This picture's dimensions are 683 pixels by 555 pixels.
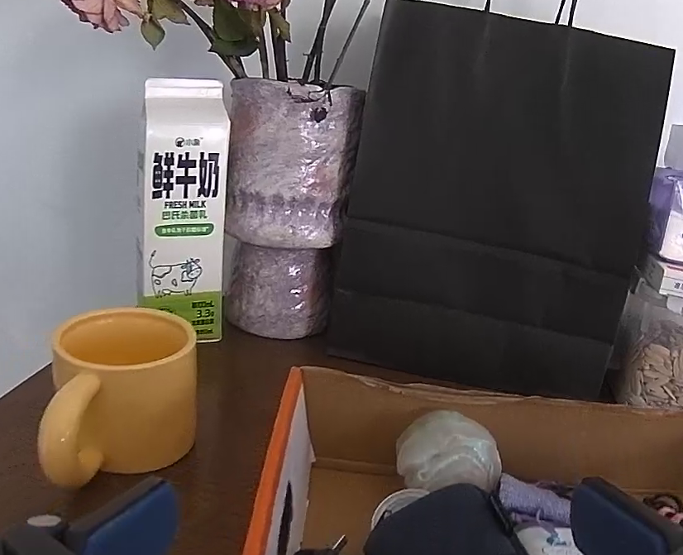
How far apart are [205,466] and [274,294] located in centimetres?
22.5

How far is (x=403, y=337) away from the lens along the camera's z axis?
551 millimetres

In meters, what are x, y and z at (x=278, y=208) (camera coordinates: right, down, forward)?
(-0.055, -0.060, 0.536)

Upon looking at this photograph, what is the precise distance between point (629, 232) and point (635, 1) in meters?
0.251

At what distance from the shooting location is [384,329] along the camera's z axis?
1.817 ft

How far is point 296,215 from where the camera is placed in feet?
1.771

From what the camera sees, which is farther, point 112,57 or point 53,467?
point 112,57

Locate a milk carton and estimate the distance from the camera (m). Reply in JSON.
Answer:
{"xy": [183, 210], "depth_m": 0.510}

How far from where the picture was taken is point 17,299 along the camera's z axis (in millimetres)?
793

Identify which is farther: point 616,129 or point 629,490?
point 616,129

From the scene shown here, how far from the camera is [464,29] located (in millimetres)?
487

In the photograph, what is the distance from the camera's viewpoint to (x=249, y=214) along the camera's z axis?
54.1cm

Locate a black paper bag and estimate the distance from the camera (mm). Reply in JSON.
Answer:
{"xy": [495, 193], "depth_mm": 505}

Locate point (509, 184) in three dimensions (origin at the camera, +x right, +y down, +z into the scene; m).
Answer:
(0.140, -0.079, 0.500)

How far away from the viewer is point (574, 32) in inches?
18.17

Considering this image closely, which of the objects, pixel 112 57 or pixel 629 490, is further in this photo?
pixel 112 57

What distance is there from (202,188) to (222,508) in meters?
0.275

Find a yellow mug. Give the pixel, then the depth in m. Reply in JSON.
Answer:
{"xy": [123, 392], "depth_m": 0.337}

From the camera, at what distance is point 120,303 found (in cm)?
74.7

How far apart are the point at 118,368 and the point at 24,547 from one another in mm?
266

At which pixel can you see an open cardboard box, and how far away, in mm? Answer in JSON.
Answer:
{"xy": [586, 433], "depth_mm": 373}

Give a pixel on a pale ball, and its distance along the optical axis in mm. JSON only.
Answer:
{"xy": [450, 446], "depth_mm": 328}
